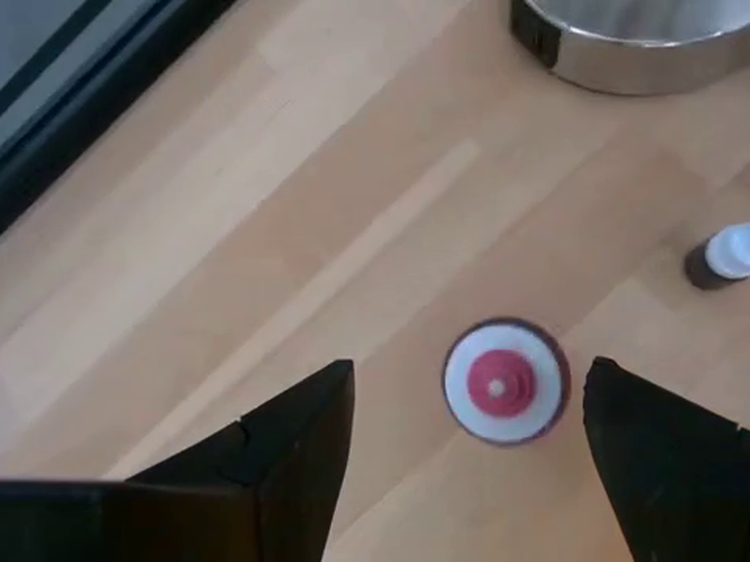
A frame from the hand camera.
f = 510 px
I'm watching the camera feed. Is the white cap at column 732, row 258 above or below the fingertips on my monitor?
above
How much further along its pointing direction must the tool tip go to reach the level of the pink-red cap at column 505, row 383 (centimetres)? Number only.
9.2
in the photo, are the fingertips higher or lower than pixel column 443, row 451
higher
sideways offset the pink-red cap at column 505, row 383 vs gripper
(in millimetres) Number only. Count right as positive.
29
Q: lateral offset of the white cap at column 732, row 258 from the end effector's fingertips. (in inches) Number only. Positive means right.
3.8
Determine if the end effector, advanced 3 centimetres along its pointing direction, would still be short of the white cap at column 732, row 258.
yes
